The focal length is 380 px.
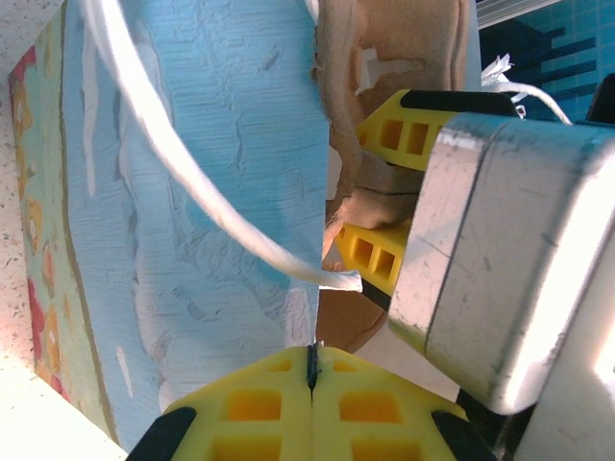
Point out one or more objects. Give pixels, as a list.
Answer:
- twisted white paper handle (183, 182)

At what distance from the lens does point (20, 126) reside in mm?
230

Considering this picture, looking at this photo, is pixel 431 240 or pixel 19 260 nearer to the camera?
pixel 431 240

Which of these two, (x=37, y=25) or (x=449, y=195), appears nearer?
(x=449, y=195)

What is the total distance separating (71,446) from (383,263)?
283 mm

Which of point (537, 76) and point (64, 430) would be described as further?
point (537, 76)

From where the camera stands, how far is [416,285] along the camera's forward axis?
0.061 m

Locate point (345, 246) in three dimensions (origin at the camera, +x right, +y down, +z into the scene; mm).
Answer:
(15, 7, 152)

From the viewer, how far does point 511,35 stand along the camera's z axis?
2.505 feet

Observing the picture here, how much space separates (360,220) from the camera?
0.141 meters

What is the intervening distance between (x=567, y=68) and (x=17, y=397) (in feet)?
3.028

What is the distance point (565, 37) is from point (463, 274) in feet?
2.901

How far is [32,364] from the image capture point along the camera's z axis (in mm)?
257

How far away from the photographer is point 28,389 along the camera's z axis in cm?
25.5

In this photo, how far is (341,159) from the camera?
0.118 m

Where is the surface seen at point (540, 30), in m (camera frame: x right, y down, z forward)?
(0.461, -0.395, 0.731)

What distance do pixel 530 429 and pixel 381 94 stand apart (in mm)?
140

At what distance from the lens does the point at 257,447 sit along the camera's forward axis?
0.192ft
